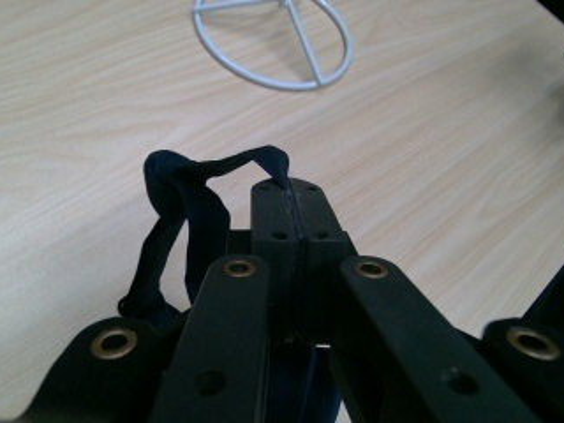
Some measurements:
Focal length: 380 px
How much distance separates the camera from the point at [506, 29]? Approximately 445 mm.
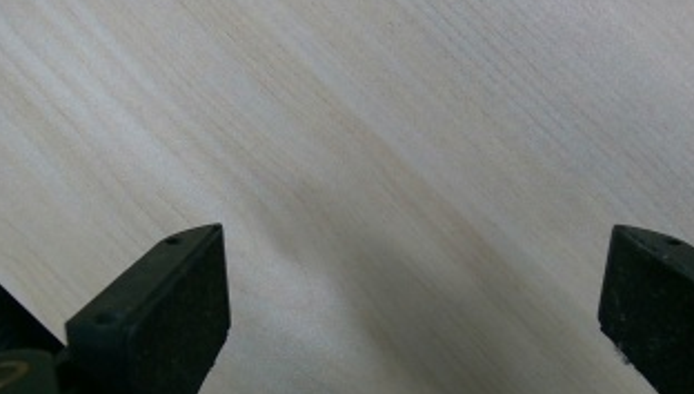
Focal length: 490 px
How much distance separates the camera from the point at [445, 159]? Approximately 127 mm.
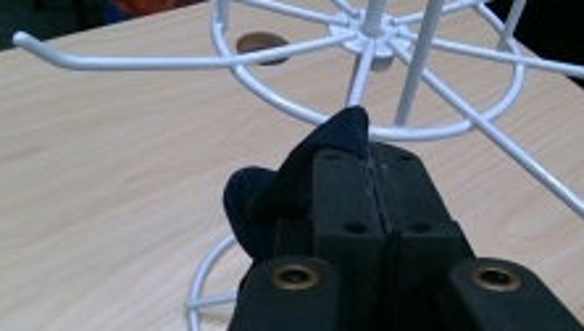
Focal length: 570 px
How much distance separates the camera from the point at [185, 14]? Approximately 535 mm.
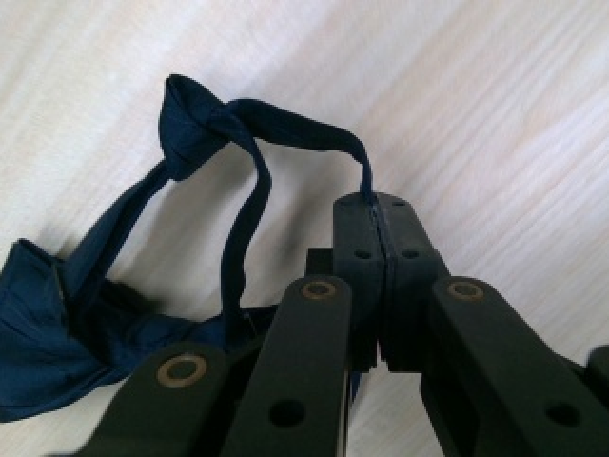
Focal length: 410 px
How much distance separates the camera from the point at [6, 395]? Approximately 136 mm.
